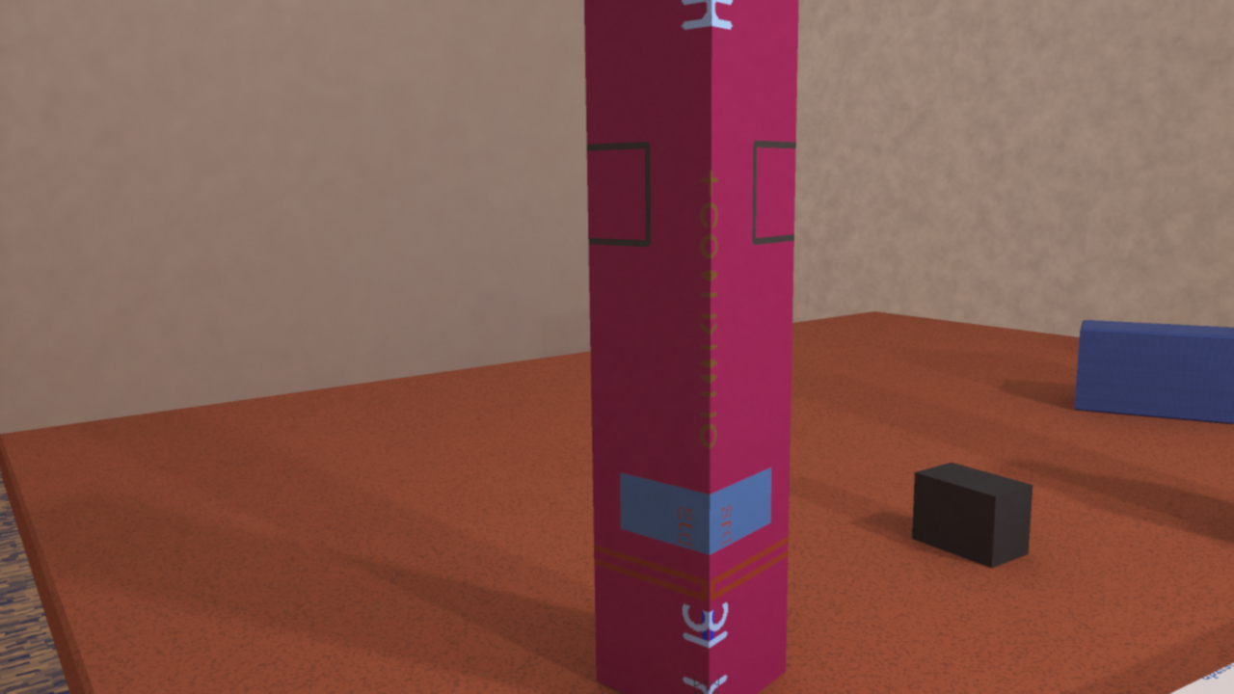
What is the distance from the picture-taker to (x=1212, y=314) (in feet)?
9.105

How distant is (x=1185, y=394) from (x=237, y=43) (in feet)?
9.925

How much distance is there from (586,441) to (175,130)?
9.205ft

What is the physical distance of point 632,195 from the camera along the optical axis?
0.814 ft

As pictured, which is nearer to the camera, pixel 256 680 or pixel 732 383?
pixel 732 383

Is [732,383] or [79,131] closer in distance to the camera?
[732,383]

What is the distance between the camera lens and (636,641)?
0.886 ft

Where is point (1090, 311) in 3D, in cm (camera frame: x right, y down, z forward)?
(152.2, -11.3, 305.0)

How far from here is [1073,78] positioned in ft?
9.864

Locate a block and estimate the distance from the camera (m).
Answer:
(972,514), 0.367 m

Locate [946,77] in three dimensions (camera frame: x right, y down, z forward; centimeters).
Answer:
(116.2, -95.1, 335.0)

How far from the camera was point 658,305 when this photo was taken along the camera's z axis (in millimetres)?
248

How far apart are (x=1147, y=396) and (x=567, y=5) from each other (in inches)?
136.64

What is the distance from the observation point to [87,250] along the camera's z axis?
110.22 inches

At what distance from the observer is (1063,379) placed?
2.281ft

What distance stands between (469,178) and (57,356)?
1.489 meters

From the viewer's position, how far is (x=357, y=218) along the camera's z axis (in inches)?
130.05
